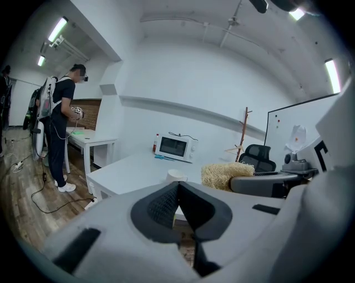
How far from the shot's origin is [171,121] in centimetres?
132.2

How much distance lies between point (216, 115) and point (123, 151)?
174.3 cm

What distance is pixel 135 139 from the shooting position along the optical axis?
1366mm

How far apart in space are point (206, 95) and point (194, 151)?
89.3 centimetres

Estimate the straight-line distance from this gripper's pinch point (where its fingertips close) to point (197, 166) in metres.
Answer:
0.773

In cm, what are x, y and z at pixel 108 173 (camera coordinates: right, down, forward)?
(-36.9, 17.4, 35.3)

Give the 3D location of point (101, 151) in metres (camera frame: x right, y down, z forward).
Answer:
(-1.416, 0.203, 1.223)

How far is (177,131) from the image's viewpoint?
1.328 meters

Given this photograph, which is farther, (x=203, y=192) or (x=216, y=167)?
(x=216, y=167)

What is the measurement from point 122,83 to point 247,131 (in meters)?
2.372

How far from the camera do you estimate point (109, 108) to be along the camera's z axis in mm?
1152

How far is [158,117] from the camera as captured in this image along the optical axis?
1326 mm

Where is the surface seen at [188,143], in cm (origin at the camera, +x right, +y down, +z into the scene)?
(11.1, 2.7, 84.3)

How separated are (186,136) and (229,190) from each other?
41.45 inches

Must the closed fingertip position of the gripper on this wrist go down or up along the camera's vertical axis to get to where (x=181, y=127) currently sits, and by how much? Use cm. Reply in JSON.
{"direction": "up", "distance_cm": 25.9}

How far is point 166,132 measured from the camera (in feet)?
4.387

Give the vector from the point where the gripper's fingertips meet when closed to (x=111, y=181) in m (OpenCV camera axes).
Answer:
(-0.316, 0.138, 0.198)

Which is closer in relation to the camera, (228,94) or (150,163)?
(150,163)

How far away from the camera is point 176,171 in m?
0.402

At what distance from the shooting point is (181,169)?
674 millimetres

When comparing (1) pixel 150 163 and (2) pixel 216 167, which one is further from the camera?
(1) pixel 150 163

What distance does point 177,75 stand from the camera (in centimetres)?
113.0

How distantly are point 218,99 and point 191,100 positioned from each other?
1.412 ft

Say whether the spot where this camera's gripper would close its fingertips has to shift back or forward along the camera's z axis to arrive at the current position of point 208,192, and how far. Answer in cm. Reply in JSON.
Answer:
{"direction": "back", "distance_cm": 3.4}

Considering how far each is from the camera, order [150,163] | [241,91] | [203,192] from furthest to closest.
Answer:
[241,91] → [150,163] → [203,192]

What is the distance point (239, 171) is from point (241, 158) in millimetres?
1162

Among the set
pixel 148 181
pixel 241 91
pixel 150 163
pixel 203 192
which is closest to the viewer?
pixel 203 192
